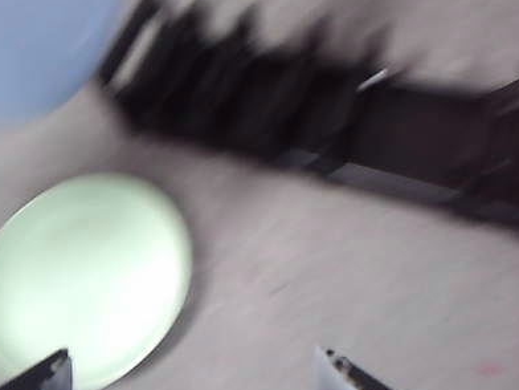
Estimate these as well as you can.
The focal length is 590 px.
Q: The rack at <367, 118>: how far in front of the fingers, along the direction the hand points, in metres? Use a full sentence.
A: In the pointing direction, the distance still to close between the jaws and the rack at <367, 118> is 0.403 m.
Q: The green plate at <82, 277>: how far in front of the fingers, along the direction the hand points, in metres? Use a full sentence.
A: In the pointing direction, the distance still to close between the jaws and the green plate at <82, 277> is 0.375 m.
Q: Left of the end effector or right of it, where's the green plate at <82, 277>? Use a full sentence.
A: To bring the tool in line with the green plate at <82, 277>, nudge it left.
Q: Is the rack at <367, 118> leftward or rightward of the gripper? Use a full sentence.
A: Horizontally, the rack at <367, 118> is offset from the gripper to the right.
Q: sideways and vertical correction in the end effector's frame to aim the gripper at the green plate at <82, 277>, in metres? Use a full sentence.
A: In the end effector's frame, pointing the fingers straight at the green plate at <82, 277> calls for a shift of 0.109 m left and 0.146 m down.
